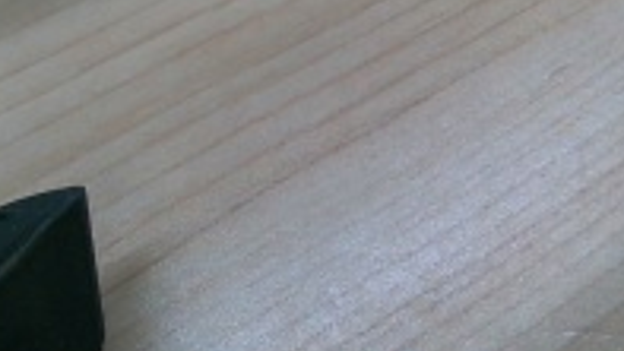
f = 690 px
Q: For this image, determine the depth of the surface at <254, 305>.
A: about 11.2 centimeters
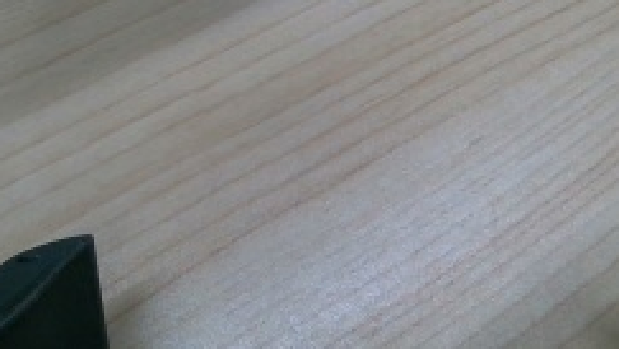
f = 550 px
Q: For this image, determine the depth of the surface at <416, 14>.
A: about 14.7 centimeters
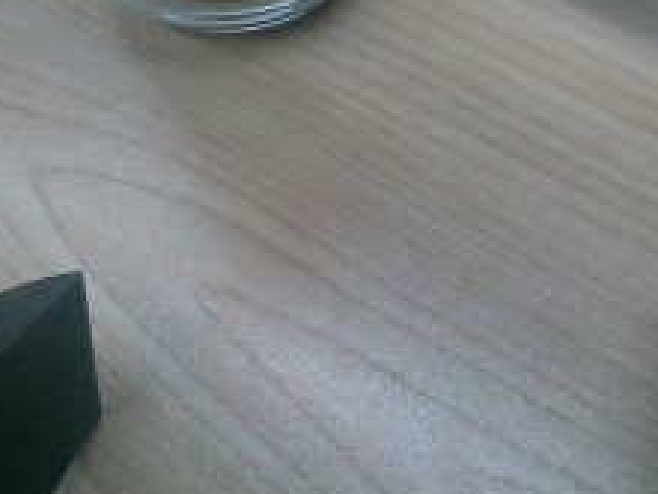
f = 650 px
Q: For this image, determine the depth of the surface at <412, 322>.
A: about 7.9 centimeters
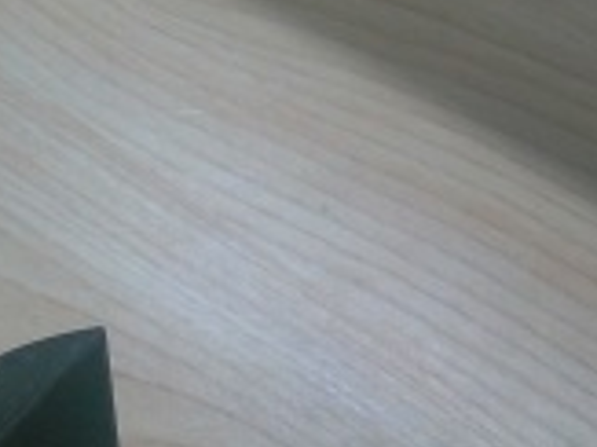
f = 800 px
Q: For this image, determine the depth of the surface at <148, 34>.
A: about 21.3 centimeters
